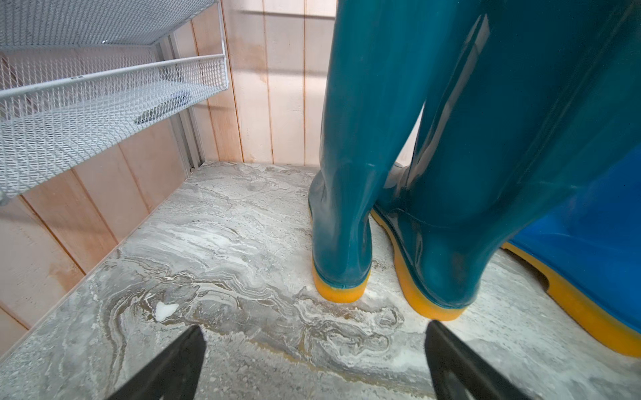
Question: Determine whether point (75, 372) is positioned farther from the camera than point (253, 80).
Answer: no

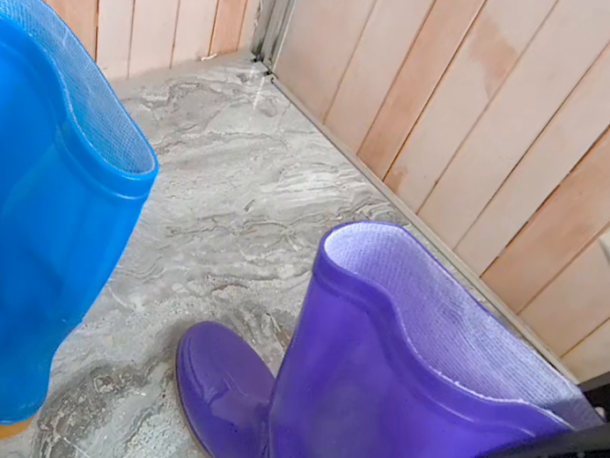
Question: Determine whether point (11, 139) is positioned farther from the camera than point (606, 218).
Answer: no

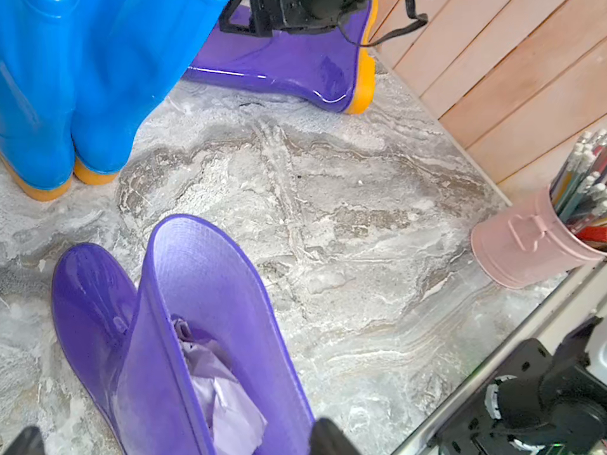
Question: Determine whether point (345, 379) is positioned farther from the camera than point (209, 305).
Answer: yes

